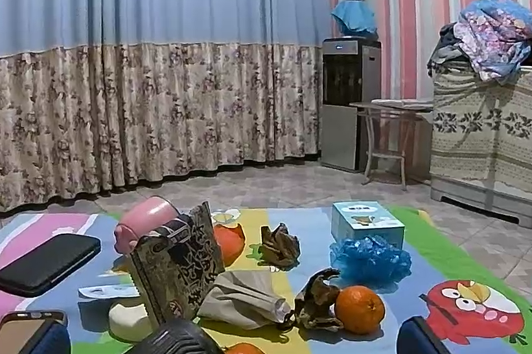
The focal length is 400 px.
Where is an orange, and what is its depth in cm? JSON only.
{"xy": [359, 306], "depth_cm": 33.9}
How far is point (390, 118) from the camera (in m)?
2.658
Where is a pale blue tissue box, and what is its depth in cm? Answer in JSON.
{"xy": [352, 218], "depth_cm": 50.6}
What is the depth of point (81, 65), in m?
2.170
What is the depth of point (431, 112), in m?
2.392
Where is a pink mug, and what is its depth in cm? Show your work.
Location: (150, 212)
Endpoints: (114, 243), (168, 201)
Size in pixels = sqrt((168 - 114)**2 + (243 - 201)**2) = 68 px
Real size ~ 8.4 cm
Distance from the camera = focal length * real size / size in pixels = 400 * 8.4 / 68 = 49.4 cm
